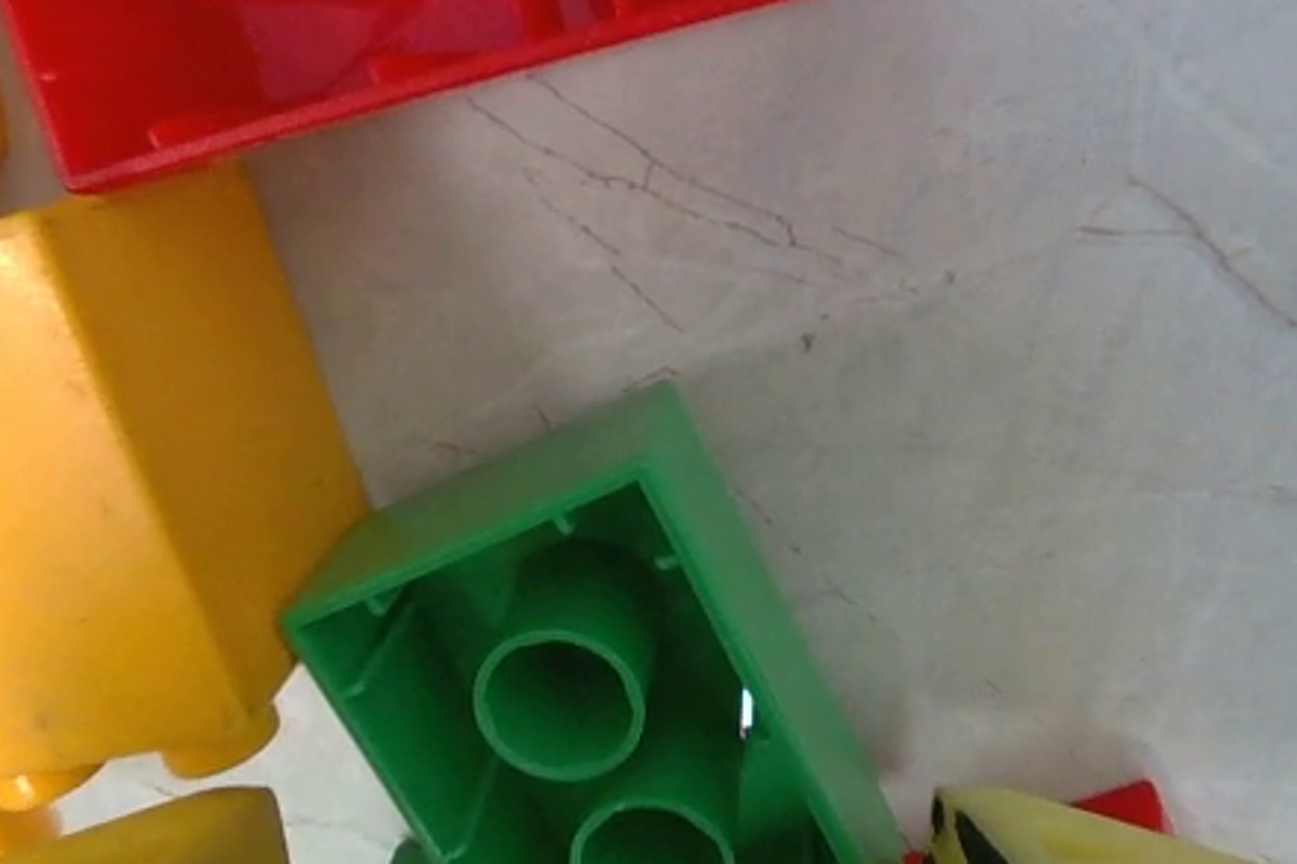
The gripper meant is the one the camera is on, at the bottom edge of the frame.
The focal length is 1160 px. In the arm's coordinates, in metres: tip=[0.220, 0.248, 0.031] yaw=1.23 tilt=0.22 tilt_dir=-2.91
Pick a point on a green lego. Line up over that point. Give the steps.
Green lego: at (667, 844)
Spot straight below the gripper: (607, 828)
Offset right in the picture ≈ 0.005 m
Offset up in the picture ≈ -0.006 m
Picture right, in the arm's axes = (cos(yaw), sin(yaw)) = (cos(1.23), sin(1.23)) = (0.334, 0.942)
Picture up, in the arm's axes = (-sin(yaw), cos(yaw)) = (-0.942, 0.334)
Move = offset right × picture right + offset up × picture up = 0.005 × (0.334, 0.942) + (-0.006) × (-0.942, 0.334) = (0.007, 0.003) m
Target = tip + move = (0.220, 0.248) + (0.007, 0.003) = (0.227, 0.251) m
Distance to move = √(0.007² + 0.003²) = 0.008 m
Already lined up (within 0.02 m)? 0.008 < 0.02, so yes
